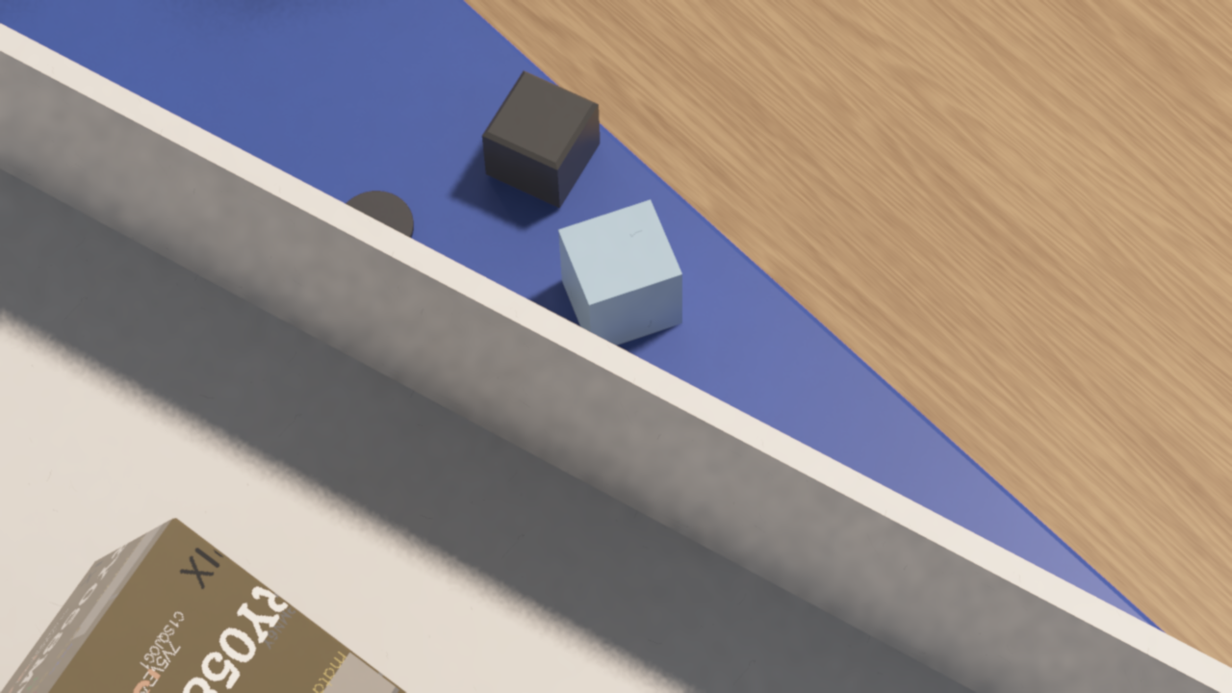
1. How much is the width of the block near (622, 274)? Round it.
about 3 cm
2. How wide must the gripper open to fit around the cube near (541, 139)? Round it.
about 3 cm
